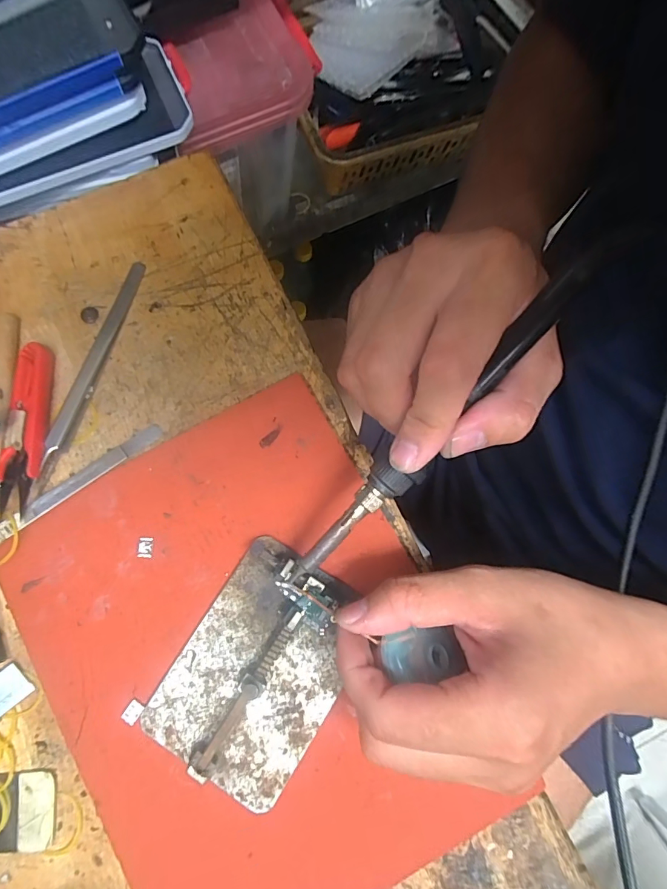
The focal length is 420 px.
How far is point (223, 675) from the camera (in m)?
0.21
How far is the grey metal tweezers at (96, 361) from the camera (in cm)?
25.2
